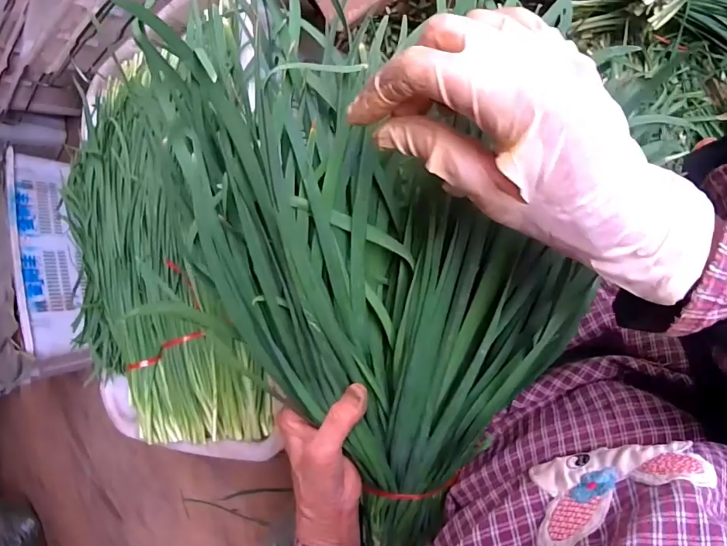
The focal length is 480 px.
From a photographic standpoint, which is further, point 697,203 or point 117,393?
point 117,393

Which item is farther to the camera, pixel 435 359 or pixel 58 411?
pixel 58 411

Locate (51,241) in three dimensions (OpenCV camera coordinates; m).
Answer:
(-0.918, -0.086, 1.179)

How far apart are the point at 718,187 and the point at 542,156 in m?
0.112

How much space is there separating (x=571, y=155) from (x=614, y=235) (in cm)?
3.7

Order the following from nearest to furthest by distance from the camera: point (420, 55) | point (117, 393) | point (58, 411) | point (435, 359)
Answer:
point (420, 55) < point (435, 359) < point (117, 393) < point (58, 411)

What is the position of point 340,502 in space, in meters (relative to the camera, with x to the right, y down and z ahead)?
(-0.020, 0.178, 0.339)

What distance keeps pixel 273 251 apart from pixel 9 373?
1.237 m

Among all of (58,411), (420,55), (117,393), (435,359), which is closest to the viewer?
(420,55)

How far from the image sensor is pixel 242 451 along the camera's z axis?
55.6 centimetres

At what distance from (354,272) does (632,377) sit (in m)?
0.257

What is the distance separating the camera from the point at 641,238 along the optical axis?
0.164 metres

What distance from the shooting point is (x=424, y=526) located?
39.5 cm

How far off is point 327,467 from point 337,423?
0.036m

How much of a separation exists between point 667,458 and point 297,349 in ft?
0.769

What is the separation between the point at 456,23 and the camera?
0.166 metres

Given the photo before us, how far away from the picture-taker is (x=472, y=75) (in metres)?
0.154

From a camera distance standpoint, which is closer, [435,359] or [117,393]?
[435,359]

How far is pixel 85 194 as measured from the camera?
26.05 inches

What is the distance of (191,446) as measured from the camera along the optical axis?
0.593 metres

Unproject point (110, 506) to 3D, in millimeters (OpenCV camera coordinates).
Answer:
(-976, 886, 1469)

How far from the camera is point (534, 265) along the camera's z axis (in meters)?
0.281

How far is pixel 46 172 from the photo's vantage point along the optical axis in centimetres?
122.7
